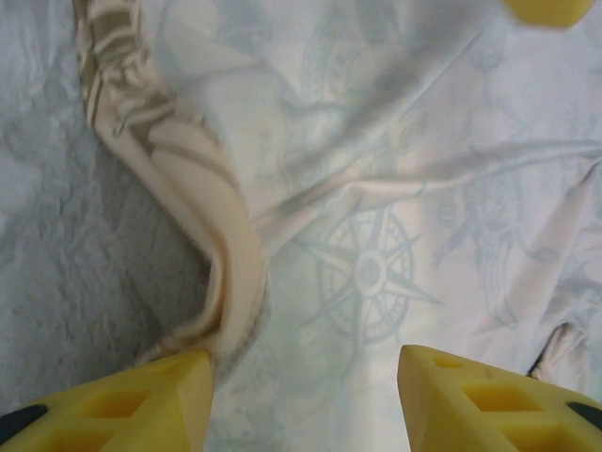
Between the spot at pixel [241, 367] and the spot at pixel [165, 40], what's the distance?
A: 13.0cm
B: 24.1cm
A: 13.0cm
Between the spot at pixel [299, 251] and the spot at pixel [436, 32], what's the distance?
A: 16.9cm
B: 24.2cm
A: 16.9cm
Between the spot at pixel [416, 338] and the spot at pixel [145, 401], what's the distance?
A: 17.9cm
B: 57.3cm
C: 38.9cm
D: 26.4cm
A: 17.9cm
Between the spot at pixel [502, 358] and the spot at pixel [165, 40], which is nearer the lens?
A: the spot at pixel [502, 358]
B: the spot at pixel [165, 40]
B: the spot at pixel [165, 40]
